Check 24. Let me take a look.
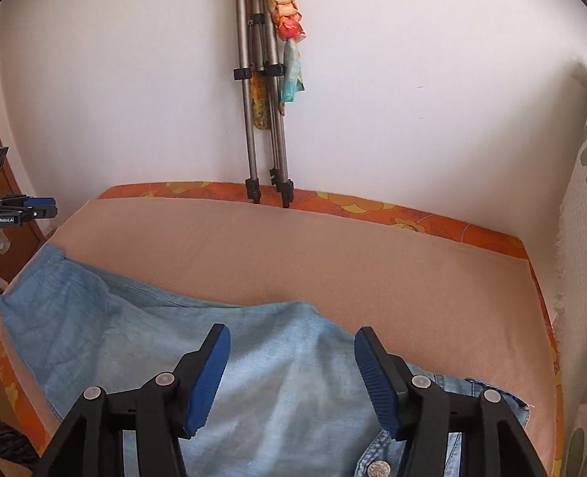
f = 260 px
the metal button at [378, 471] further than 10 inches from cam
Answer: no
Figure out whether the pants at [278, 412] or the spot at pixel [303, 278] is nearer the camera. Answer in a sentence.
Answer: Checking the spot at pixel [303, 278] against the pants at [278, 412], the one with less depth is the pants at [278, 412].
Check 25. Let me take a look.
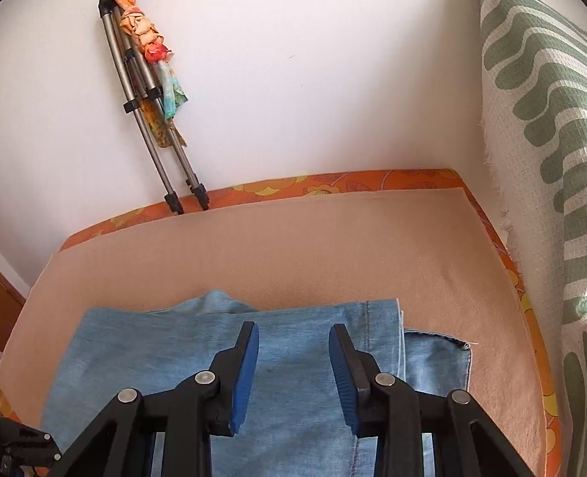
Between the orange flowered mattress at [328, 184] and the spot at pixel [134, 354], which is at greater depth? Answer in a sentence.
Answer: Comparing the spot at pixel [134, 354] and the orange flowered mattress at [328, 184], the more distant object is the orange flowered mattress at [328, 184].
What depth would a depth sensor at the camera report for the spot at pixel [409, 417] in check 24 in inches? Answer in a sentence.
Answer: From where the picture was taken, the spot at pixel [409, 417] in check 24 is about 2 inches away.
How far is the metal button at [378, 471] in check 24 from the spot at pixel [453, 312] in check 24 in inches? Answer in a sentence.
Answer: The actual distance between the metal button at [378, 471] in check 24 and the spot at pixel [453, 312] in check 24 is close to 9 inches.
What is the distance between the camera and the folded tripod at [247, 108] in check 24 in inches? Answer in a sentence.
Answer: The z-distance from the camera to the folded tripod at [247, 108] in check 24 is 16 inches.
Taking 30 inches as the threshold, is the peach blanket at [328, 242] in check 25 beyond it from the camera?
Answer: no
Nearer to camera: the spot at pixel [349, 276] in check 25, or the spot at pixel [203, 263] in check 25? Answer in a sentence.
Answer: In the depth comparison of the spot at pixel [349, 276] in check 25 and the spot at pixel [203, 263] in check 25, the closer one is the spot at pixel [349, 276] in check 25.
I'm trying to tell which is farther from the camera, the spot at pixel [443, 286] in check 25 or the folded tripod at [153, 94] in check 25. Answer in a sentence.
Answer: When the spot at pixel [443, 286] in check 25 and the folded tripod at [153, 94] in check 25 are compared by camera distance, the farther is the folded tripod at [153, 94] in check 25.
